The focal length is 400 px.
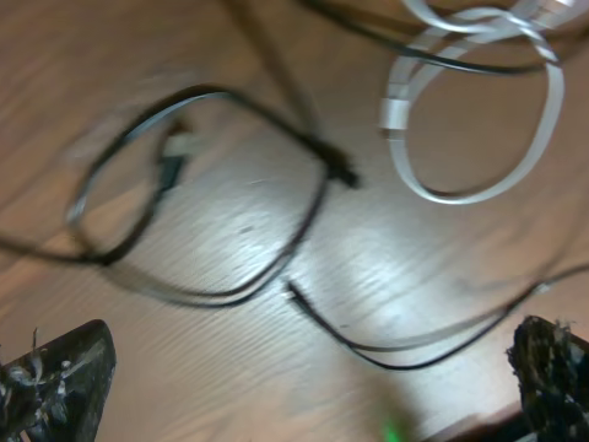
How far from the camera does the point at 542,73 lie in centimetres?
23.1

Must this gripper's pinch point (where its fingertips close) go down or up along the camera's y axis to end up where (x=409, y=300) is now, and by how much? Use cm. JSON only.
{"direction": "down", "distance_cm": 2.5}

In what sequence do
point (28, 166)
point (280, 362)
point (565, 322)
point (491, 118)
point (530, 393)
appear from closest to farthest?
point (530, 393) → point (28, 166) → point (491, 118) → point (280, 362) → point (565, 322)

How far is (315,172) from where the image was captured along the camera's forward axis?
0.241m

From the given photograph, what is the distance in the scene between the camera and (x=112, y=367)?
0.311ft

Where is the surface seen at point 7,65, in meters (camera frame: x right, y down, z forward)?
(-0.139, -0.075, 0.195)

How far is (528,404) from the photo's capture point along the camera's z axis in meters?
0.086

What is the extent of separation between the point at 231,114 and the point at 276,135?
28mm

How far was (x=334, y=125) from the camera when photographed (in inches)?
9.04

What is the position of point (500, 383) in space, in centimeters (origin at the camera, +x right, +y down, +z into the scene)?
(18.9, 15.0, 35.8)

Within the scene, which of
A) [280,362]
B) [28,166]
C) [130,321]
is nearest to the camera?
[28,166]

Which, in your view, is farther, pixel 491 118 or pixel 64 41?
pixel 491 118

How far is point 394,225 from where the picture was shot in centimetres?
26.5

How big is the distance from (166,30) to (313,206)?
4.97 inches

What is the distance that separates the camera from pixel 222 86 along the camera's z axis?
212 millimetres

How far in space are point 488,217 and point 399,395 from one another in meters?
0.178

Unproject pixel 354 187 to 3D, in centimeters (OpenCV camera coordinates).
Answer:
(3.7, -2.1, 24.9)

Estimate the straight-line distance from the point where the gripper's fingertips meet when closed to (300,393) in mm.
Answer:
257

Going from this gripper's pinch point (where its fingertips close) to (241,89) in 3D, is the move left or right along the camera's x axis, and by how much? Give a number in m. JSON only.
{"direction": "left", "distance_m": 0.031}

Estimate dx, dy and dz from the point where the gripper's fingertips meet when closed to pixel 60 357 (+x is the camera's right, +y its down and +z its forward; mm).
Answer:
(-48, -8, -17)

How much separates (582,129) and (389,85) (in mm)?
138

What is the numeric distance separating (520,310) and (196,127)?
0.287m

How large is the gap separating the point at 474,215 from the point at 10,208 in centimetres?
28.7

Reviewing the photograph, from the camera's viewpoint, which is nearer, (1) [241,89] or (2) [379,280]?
(1) [241,89]

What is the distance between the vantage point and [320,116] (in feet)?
0.741

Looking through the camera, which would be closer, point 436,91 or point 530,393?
point 530,393

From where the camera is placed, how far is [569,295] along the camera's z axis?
0.318 metres
